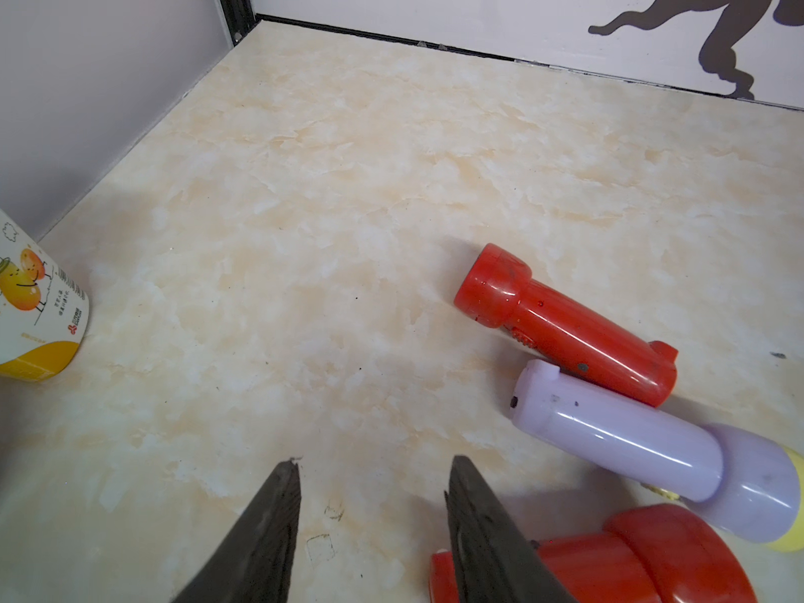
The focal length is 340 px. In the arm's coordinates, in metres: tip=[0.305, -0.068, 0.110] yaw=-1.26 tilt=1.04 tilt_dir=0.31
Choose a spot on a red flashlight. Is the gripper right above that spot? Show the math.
Red flashlight: pixel (639, 564)
Spot straight below the gripper: (366, 500)
Error right in the image ~ 0.109 m
Error up in the image ~ -0.023 m
Image right, in the arm's axes = (cos(yaw), sin(yaw)) = (cos(-1.26), sin(-1.26)) = (0.306, -0.952)
Image up, in the arm's axes = (-sin(yaw), cos(yaw)) = (0.952, 0.306)
Move = error right * image right + error up * image up = 0.109 * (0.306, -0.952) + (-0.023) * (0.952, 0.306) = (0.011, -0.111) m
New position = tip + move = (0.305, -0.068) + (0.011, -0.111) = (0.316, -0.179) m
Length of the move = sqrt(0.011**2 + (-0.111)**2) = 0.112 m
Lined up (within 0.02 m)? 0.112 >= 0.02, so no
